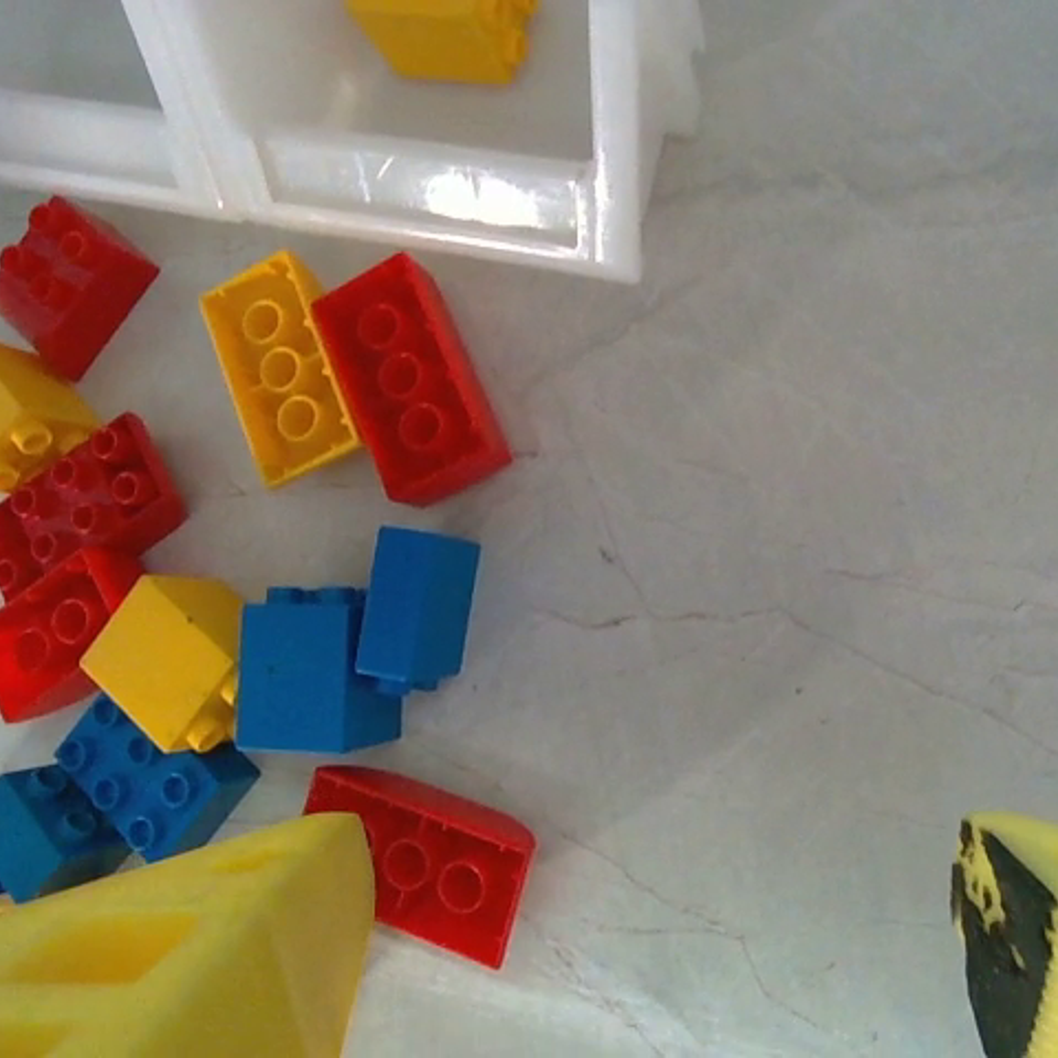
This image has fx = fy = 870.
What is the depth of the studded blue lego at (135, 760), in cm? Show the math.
Real span: about 5.1 cm
Opposite edges: (81, 717), (219, 827)
Apparent span = sqrt((219 - 81)^2 + (827 - 717)^2) = 176 px
Depth = focal length * real span / apparent span = 870 * 5.1 / 176 = 25.2 cm
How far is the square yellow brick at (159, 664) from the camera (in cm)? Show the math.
Real span: about 4.4 cm
Opposite edges: (153, 740), (167, 578)
Apparent span = sqrt((167 - 153)^2 + (740 - 578)^2) = 163 px
Depth = focal length * real span / apparent span = 870 * 4.4 / 163 = 23.5 cm
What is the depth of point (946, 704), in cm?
22.1
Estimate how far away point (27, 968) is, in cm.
6.4
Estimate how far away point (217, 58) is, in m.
0.214
